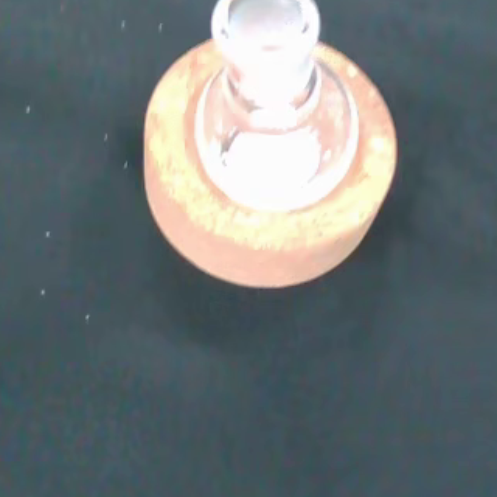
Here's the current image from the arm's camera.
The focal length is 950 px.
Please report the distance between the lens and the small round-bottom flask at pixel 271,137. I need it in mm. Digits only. 280
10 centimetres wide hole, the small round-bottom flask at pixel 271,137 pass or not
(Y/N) Y.
